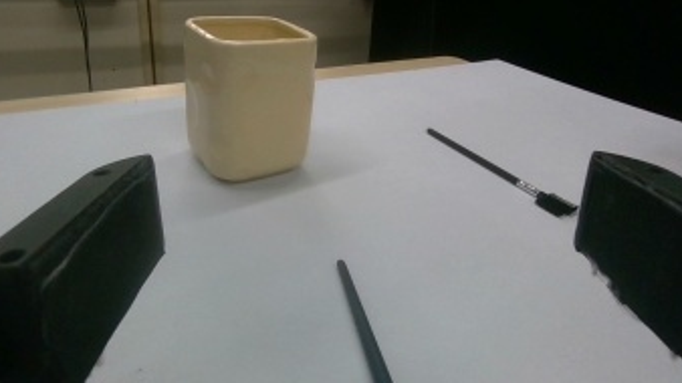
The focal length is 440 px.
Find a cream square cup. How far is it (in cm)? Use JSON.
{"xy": [249, 97], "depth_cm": 30.0}
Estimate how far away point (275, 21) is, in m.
0.362
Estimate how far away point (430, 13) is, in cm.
159.0
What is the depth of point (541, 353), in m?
0.222
